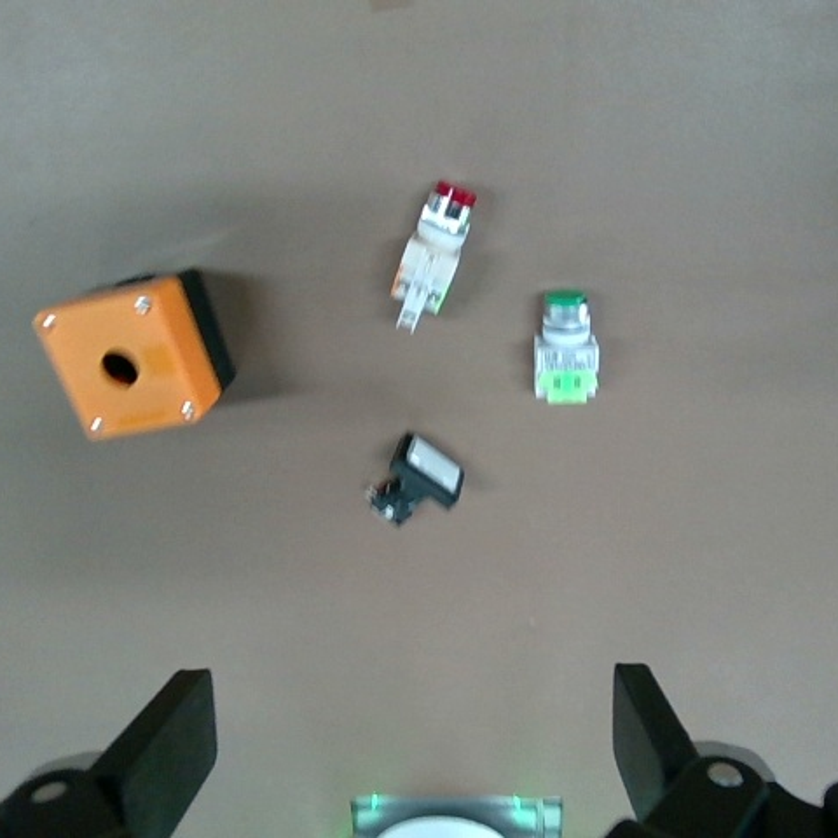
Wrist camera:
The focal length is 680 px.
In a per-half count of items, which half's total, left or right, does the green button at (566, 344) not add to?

Left.

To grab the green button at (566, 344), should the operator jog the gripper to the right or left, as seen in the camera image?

Right.

